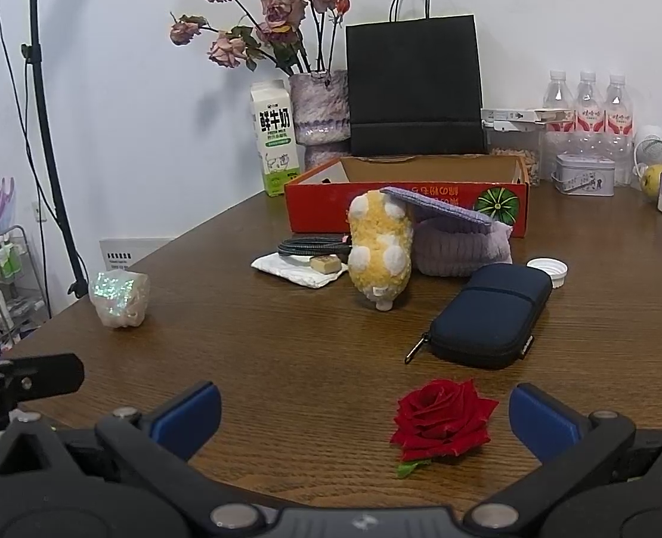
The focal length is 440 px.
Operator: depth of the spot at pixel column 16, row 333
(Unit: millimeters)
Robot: 1564 millimeters.
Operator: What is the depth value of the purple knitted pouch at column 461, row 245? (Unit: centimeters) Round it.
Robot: 42 centimeters.
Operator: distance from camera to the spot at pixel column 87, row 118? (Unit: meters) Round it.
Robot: 1.25 meters.
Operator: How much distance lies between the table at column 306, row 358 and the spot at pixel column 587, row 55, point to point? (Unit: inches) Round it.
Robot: 32 inches.
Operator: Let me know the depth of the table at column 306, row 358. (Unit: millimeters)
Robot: 346 millimeters.
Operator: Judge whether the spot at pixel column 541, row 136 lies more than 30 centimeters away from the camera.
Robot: Yes.
